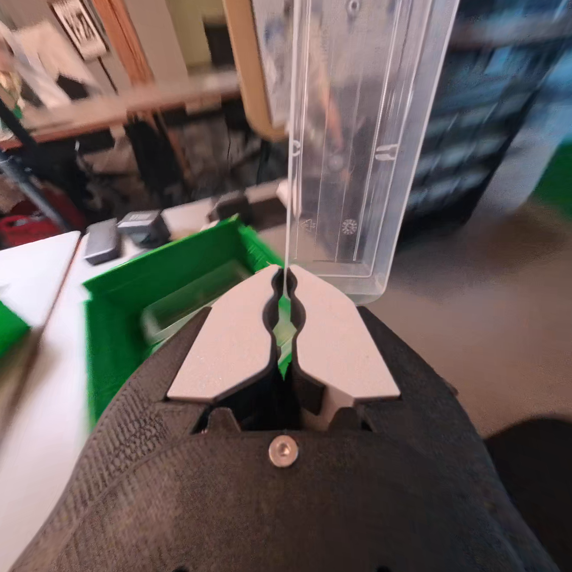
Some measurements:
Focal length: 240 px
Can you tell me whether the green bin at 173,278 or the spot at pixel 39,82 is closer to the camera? The green bin at 173,278
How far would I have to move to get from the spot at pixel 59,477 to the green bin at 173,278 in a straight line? 23.8 cm
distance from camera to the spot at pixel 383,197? 13.6 cm
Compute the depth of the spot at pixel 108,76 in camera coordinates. 192.9 cm
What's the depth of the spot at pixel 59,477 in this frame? 24.1 cm
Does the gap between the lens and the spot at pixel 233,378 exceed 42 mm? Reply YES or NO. YES
